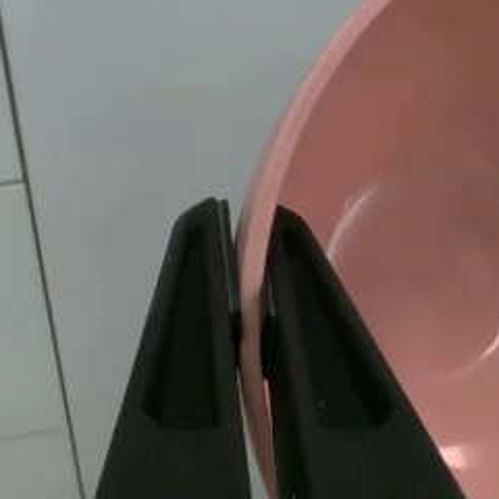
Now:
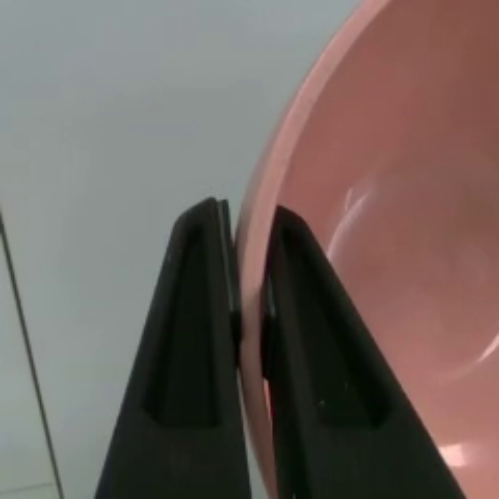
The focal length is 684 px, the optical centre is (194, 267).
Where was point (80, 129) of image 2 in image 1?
[97, 88]
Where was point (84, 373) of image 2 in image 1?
[96, 320]
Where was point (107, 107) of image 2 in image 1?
[121, 68]
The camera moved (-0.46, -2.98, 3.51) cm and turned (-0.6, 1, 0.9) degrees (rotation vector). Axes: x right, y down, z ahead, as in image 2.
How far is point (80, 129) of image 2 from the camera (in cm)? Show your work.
Match in image 1: (97, 88)
Lens distortion: small
Without the rotation = (97, 88) rotated by (0.6, -1, -0.9) degrees = (82, 81)
Shift in y = 81 - 129 = -48 px
Pixels from centre = 81 - 267 = -186 px
Depth = (focal length * move down - pixels from centre * move ahead) / shift = (684 * (-2.98) - (-186) * 3.51) / (-48) = (-2038.32 - (-652.86)) / (-48) = -1385.46 / (-48) = 28.9 cm
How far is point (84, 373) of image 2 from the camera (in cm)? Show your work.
Match in image 1: (96, 320)
Lens distortion: small
Without the rotation = (96, 320) rotated by (0.6, -1, -0.9) degrees = (85, 315)
Shift in y = 315 - 373 = -58 px
Pixels from centre = 315 - 267 = 48 px
Depth = (focal length * move down - pixels from centre * move ahead) / shift = (684 * (-2.98) - 48 * 3.51) / (-58) = (-2038.32 - 168.48) / (-58) = -2206.8 / (-58) = 38.0 cm
